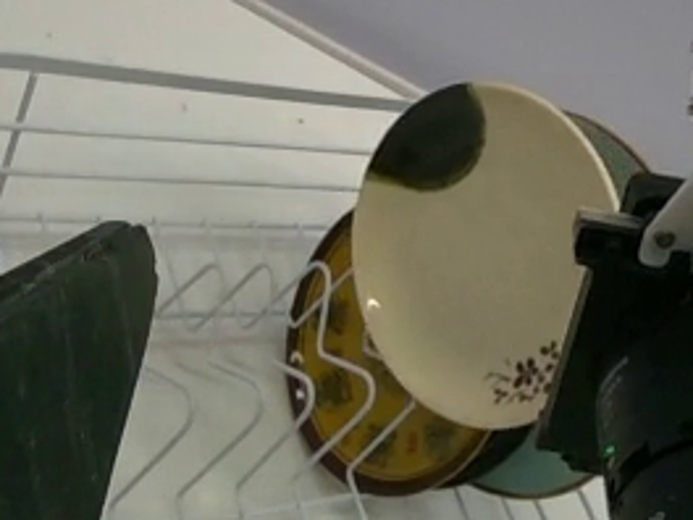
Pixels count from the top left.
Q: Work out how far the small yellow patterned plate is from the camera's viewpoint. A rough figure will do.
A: 542mm
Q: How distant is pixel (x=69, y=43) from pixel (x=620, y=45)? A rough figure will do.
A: 398mm
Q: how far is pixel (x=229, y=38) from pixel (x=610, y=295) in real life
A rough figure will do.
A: 509mm
